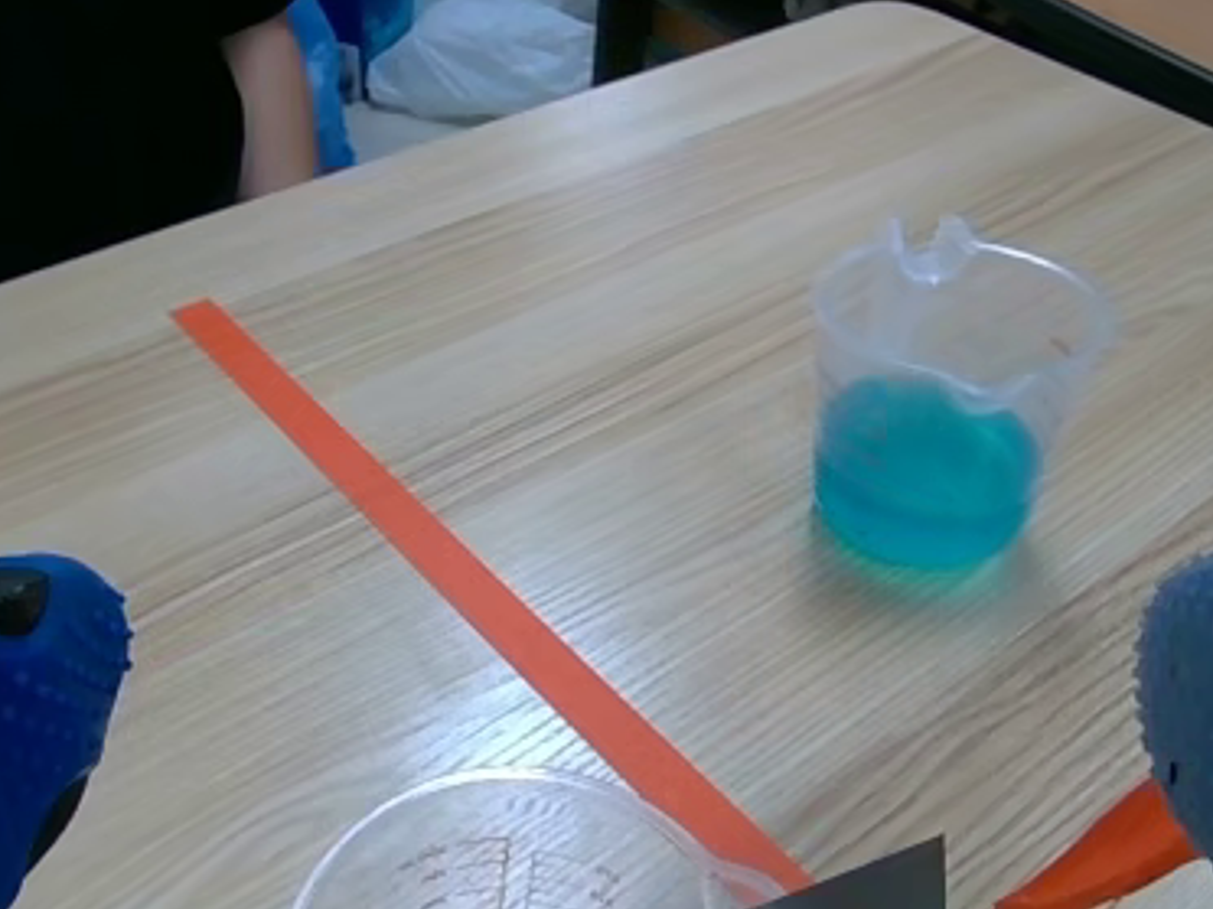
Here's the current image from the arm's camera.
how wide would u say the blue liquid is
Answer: 7.1 centimeters
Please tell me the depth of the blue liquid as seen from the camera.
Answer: 41.5 centimeters
